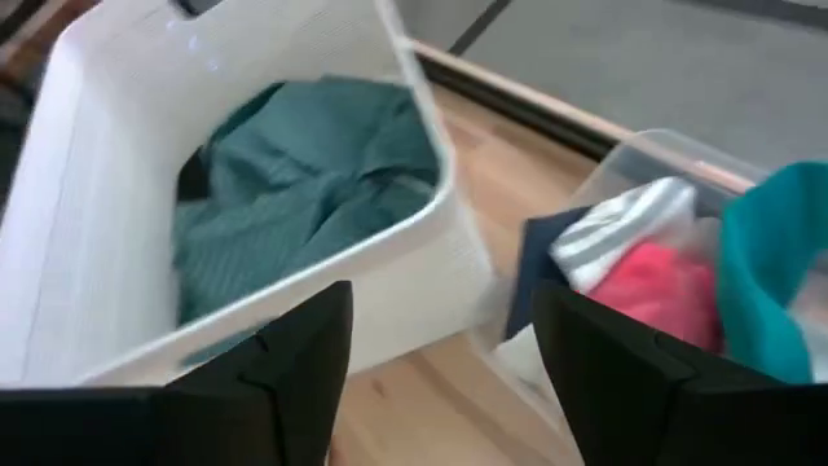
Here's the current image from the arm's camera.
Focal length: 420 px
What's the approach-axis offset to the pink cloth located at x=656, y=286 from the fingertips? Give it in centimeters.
11.6 cm
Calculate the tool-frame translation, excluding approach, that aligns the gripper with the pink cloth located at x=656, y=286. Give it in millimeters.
right: 128 mm; down: 56 mm
